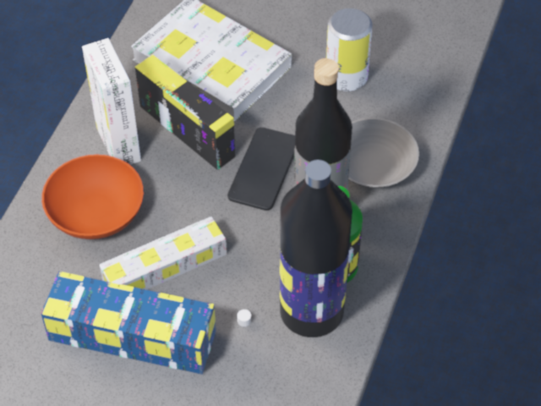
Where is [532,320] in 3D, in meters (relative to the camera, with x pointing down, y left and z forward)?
(0.235, -0.527, 2.522)

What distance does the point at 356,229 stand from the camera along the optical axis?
1.656m

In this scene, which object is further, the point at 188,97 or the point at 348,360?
the point at 188,97

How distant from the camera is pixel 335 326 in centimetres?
169.3

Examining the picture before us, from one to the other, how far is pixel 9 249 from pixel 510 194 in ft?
4.223

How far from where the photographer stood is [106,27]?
3.008m

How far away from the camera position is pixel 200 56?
195.7cm

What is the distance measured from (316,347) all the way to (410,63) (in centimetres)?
53.9

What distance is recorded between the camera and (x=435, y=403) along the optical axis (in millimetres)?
2412

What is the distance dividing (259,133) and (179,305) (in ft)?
1.193

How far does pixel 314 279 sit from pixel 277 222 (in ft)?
0.800

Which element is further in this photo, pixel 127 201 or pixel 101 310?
pixel 127 201

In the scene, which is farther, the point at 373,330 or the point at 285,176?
the point at 285,176

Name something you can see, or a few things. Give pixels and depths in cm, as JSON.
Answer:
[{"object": "box", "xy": [186, 112], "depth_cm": 182.3}, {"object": "bottle", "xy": [314, 253], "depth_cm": 153.1}]

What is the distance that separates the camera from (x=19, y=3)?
3056mm

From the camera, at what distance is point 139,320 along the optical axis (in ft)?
5.340

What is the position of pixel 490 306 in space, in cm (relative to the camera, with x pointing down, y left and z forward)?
(20.9, -44.5, 254.1)

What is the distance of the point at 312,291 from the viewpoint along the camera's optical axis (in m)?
1.600
